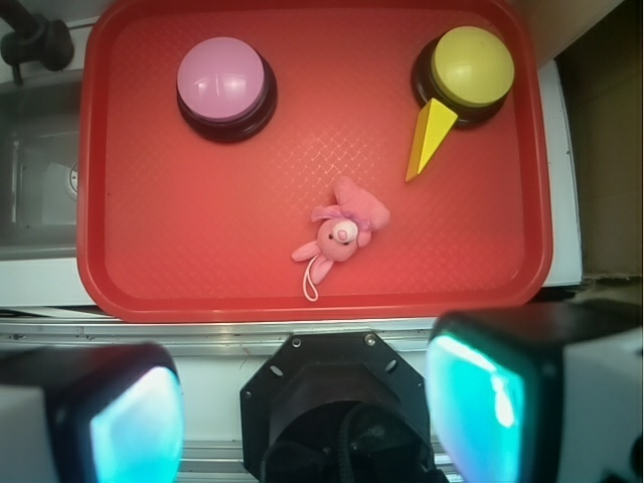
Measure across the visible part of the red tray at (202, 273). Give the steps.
Physical size ~ 40.5 cm
Edges: (79, 161), (545, 161)
Size in pixels = 545 - 79 = 466 px
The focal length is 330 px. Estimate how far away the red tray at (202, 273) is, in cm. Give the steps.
Depth = focal length * physical size / size in pixels = 330 * 40.5 / 466 = 28.7 cm
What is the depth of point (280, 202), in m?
0.28
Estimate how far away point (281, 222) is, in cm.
28.4
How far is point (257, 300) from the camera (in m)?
0.28
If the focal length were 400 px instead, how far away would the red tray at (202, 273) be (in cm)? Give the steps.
Depth = focal length * physical size / size in pixels = 400 * 40.5 / 466 = 34.8 cm
